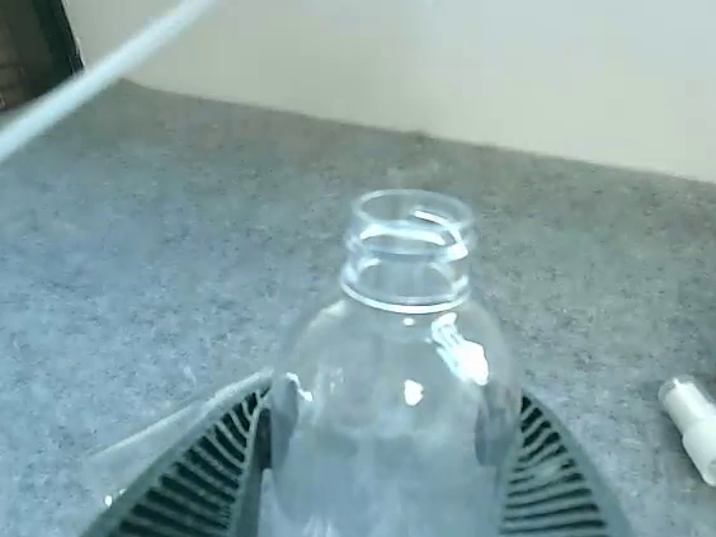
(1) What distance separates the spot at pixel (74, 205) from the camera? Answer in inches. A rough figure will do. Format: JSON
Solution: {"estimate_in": 17}
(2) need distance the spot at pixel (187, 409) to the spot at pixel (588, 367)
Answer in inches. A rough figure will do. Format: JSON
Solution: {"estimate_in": 7}
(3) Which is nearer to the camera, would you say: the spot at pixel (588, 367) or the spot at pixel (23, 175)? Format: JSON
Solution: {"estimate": "spot at pixel (588, 367)"}
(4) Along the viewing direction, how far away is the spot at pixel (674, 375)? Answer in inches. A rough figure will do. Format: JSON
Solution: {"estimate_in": 10}
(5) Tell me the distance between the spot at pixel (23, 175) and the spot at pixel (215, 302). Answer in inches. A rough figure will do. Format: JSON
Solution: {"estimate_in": 10}
